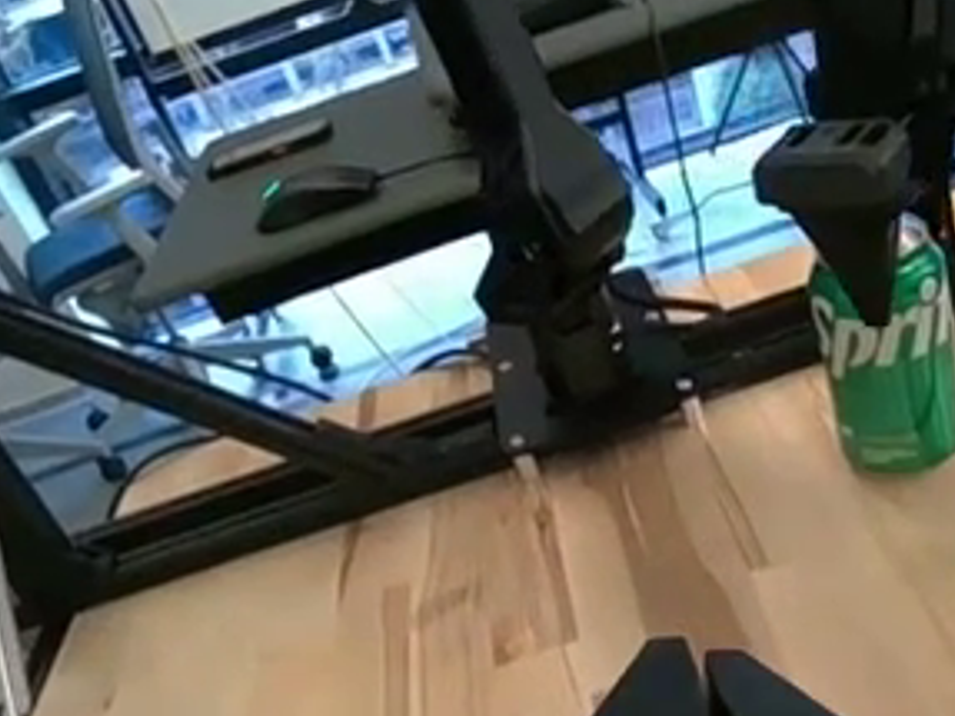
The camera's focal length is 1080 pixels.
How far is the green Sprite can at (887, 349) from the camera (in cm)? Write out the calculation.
Physical span: about 6.0 cm
Edges: (826, 363), (953, 335)
Span in pixels = sqrt((953 - 826)^2 + (363 - 335)^2) = 130 px
Depth = focal length * physical span / span in pixels = 1080 * 6.0 / 130 = 49.8 cm
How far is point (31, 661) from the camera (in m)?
0.655
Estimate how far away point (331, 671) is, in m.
0.563
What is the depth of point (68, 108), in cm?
320.3
